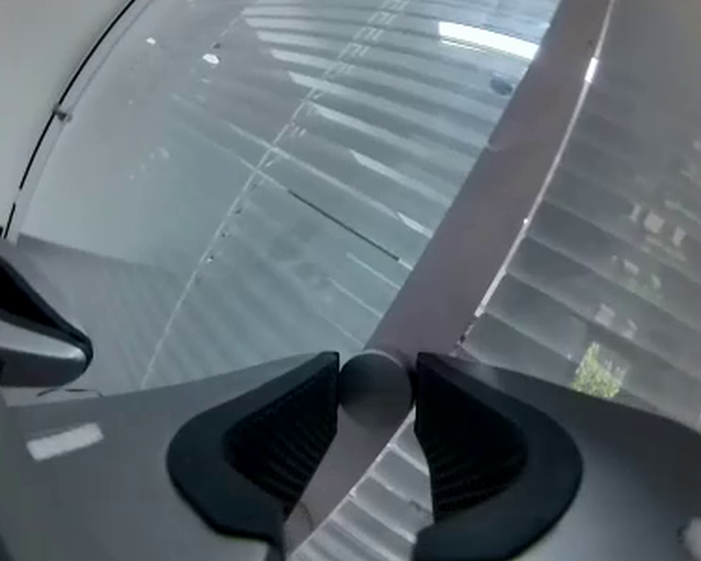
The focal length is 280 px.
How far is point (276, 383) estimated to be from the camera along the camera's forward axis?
0.273 feet

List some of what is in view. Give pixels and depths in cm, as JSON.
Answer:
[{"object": "small round grey knob", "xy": [373, 384], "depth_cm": 10.9}]

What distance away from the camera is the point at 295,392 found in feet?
0.270

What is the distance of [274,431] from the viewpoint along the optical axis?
73 mm

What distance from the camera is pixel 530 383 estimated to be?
0.072 metres

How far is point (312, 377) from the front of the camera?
92 mm

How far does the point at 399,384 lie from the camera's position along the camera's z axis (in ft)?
0.347

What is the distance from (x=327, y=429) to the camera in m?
0.107

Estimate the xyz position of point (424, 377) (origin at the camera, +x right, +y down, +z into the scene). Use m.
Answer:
(0.026, 0.036, 0.100)

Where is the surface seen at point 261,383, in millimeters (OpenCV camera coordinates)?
(-26, 30, 82)

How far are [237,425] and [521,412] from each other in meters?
0.066

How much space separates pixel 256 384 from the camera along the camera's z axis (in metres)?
0.081

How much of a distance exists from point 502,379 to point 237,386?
0.253 feet
